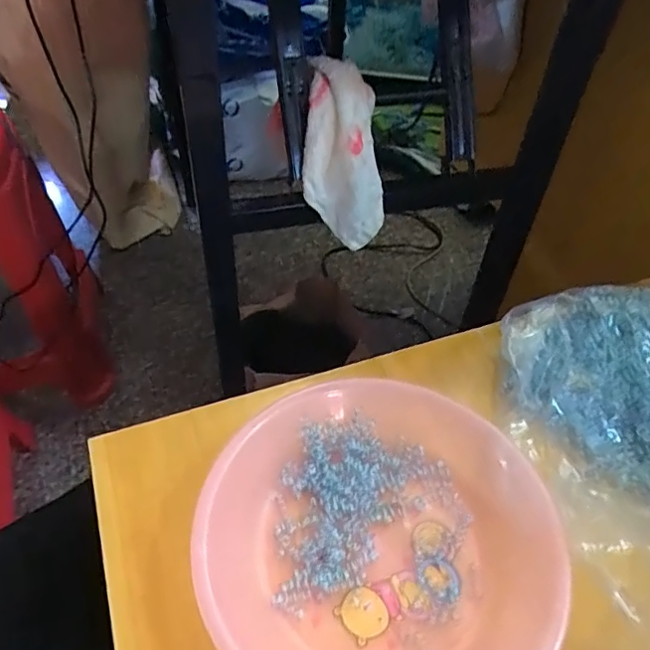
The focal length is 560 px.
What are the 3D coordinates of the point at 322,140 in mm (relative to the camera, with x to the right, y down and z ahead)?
(-2, -174, 528)

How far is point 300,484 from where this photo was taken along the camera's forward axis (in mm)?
340

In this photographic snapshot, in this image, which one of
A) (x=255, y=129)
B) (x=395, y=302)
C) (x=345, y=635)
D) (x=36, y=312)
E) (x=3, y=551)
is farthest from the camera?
(x=255, y=129)

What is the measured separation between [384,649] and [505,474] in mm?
125

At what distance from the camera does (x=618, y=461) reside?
35.7 cm

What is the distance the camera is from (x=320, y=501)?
0.335m

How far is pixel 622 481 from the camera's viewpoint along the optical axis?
1.158 ft

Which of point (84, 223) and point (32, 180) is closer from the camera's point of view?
point (32, 180)

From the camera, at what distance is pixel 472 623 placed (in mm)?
294

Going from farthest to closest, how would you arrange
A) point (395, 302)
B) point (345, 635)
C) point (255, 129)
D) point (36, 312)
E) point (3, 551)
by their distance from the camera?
point (255, 129) → point (395, 302) → point (36, 312) → point (3, 551) → point (345, 635)

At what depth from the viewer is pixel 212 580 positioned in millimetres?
281

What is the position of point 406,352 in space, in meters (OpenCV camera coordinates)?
(0.064, 0.021, 0.440)

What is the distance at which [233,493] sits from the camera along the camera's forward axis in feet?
1.041

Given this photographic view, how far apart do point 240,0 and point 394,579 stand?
56.46 inches

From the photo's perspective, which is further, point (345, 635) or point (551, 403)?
point (551, 403)

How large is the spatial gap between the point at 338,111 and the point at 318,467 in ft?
1.116

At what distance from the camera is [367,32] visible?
1896mm

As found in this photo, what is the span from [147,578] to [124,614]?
21 millimetres

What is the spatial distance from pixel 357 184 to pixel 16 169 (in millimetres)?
501

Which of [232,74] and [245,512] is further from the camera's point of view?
[232,74]

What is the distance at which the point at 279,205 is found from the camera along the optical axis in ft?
1.846

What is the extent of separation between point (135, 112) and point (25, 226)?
0.600 metres

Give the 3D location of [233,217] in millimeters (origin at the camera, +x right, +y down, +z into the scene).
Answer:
(-90, -106, 551)
